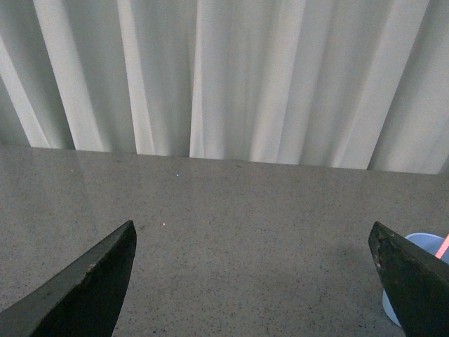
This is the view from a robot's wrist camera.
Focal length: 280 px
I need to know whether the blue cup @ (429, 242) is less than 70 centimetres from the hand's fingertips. yep
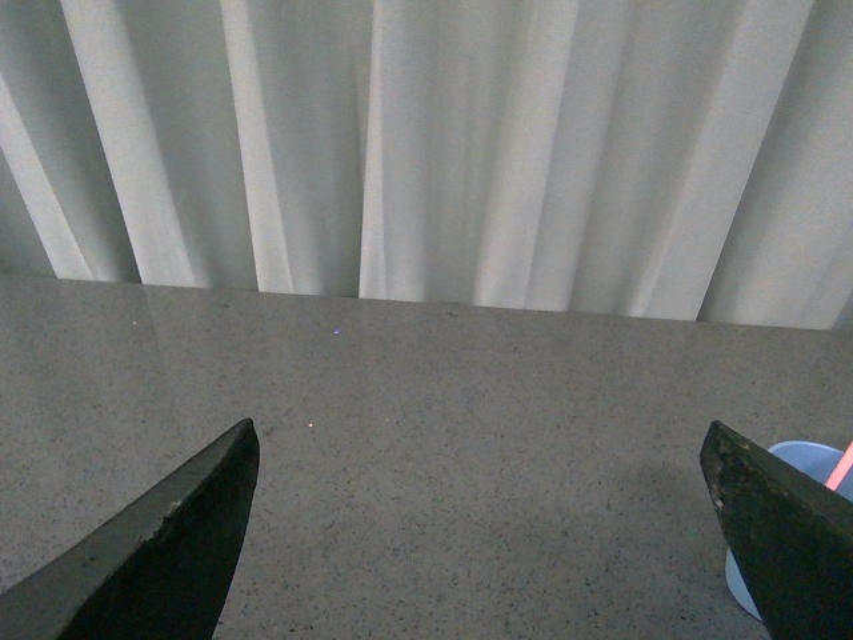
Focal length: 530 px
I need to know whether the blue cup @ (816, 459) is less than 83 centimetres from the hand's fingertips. yep
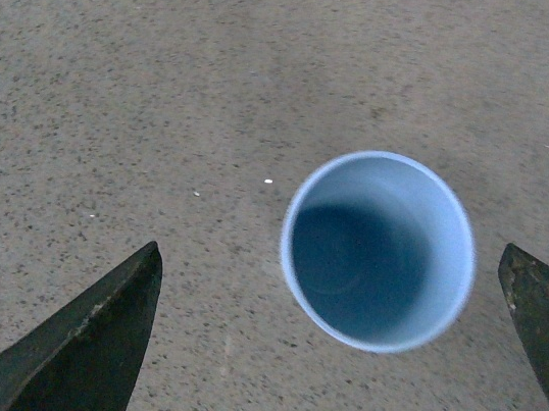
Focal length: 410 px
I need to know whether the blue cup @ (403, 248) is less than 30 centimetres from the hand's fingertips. yep
